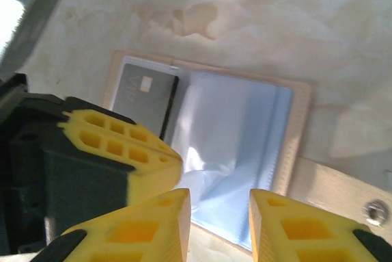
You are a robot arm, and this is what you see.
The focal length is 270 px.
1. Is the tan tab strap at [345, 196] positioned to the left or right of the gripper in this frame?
right
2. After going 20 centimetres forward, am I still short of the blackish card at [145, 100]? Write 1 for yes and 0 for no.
0
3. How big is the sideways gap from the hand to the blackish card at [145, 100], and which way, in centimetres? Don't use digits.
left by six centimetres
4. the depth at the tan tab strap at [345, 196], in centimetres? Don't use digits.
fourteen centimetres
